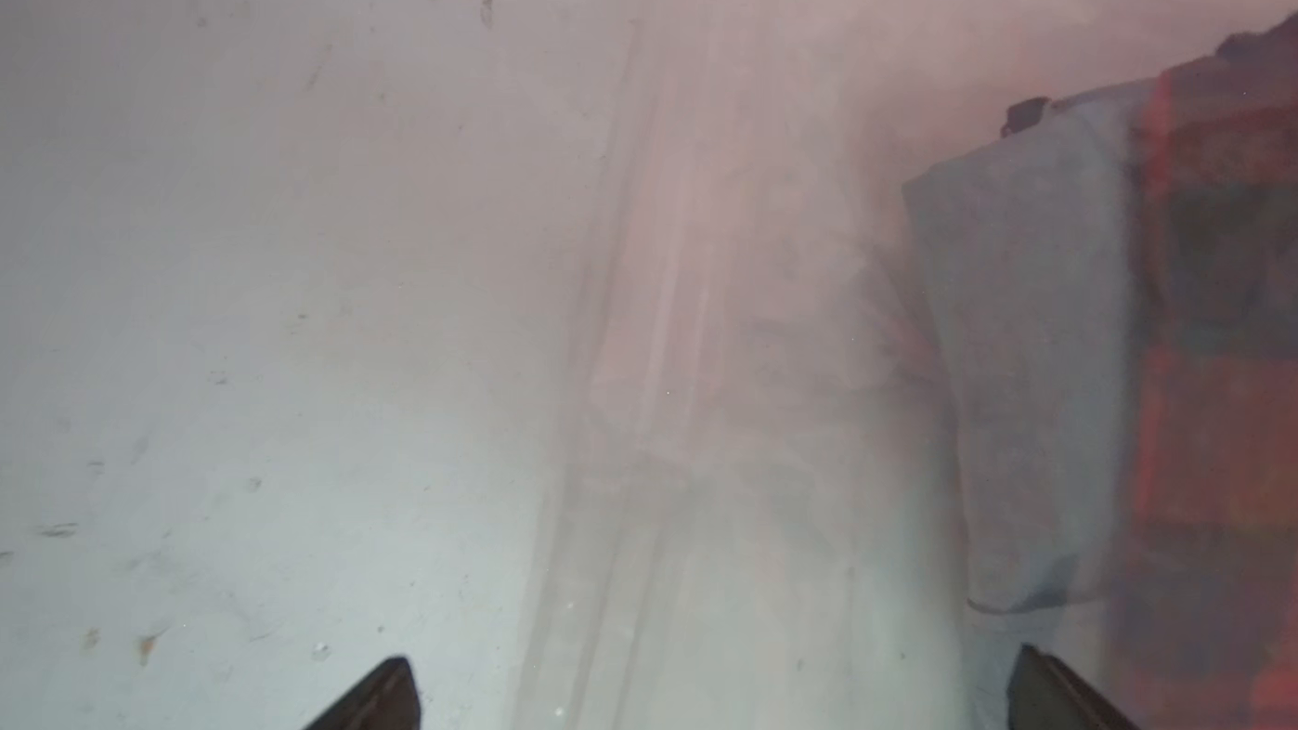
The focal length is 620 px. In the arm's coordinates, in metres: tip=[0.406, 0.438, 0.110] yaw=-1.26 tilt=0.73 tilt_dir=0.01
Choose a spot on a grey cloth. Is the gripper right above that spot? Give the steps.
Grey cloth: at (1036, 227)
Going straight down, the gripper lands at: (650, 595)
Offset right in the image: about 0.096 m
Offset up in the image: about 0.095 m
Image right, in the arm's axes = (cos(yaw), sin(yaw)) = (cos(-1.26), sin(-1.26)) = (0.306, -0.952)
Image up, in the arm's axes = (-sin(yaw), cos(yaw)) = (0.952, 0.306)
Move = offset right * image right + offset up * image up = 0.096 * (0.306, -0.952) + 0.095 * (0.952, 0.306) = (0.120, -0.062) m
Target = tip + move = (0.406, 0.438) + (0.120, -0.062) = (0.526, 0.376) m
Distance to move = sqrt(0.120^2 + (-0.062)^2) = 0.135 m
Lined up (within 0.02 m)? 0.135 >= 0.02, so no
